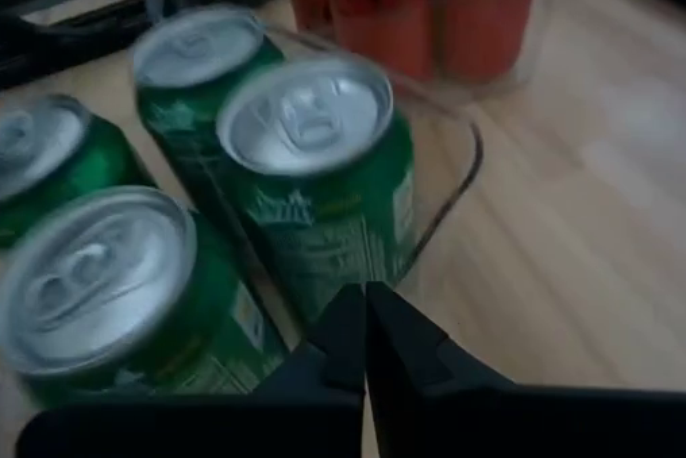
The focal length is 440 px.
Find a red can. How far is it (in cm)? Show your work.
Location: (380, 6)
Endpoints: (335, 29), (430, 29)
Size in the image = 430 - 335 = 95 px
Real size ≈ 6.2 cm
Depth = focal length * real size / size in the image = 440 * 6.2 / 95 = 28.7 cm
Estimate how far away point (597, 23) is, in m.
0.336
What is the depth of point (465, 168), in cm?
27.3
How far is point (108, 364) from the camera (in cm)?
9.8
